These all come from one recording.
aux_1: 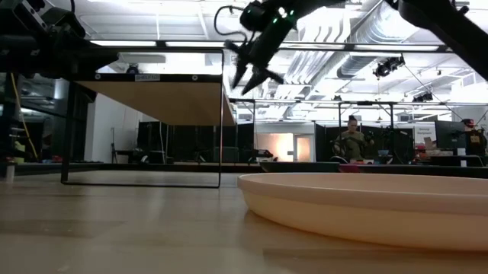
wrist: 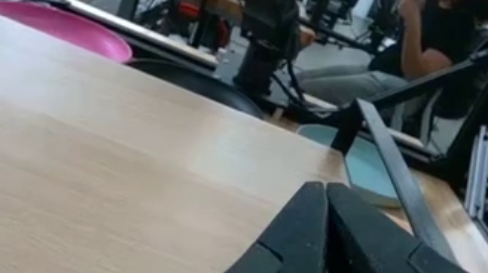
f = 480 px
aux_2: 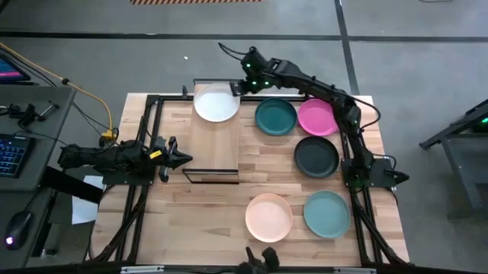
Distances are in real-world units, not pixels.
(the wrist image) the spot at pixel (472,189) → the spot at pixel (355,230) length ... 77.1 centimetres
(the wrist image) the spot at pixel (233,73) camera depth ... 79.2 centimetres
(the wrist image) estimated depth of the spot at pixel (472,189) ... 75.9 centimetres
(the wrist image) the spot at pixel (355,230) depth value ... 7.8 centimetres
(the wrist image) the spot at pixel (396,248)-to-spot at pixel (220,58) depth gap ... 75.5 centimetres
